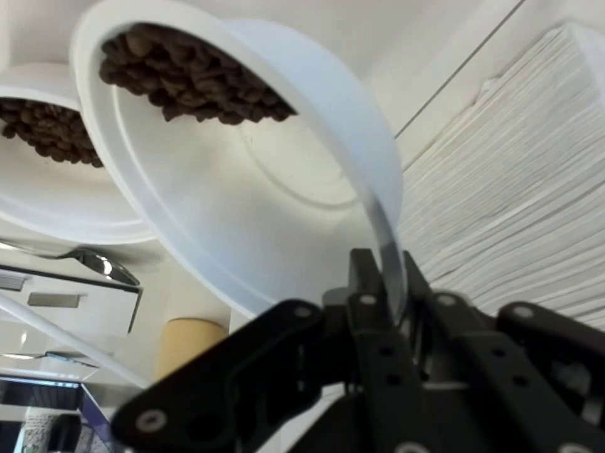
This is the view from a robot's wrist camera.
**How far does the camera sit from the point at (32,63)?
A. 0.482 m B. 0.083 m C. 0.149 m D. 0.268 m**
D

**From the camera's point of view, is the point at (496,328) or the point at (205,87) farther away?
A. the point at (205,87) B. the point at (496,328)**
A

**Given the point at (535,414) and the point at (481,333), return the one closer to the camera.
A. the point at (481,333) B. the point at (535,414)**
B

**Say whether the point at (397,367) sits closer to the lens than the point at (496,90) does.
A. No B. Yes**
B

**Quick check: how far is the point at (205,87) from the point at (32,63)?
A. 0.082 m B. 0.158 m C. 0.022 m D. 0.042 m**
B

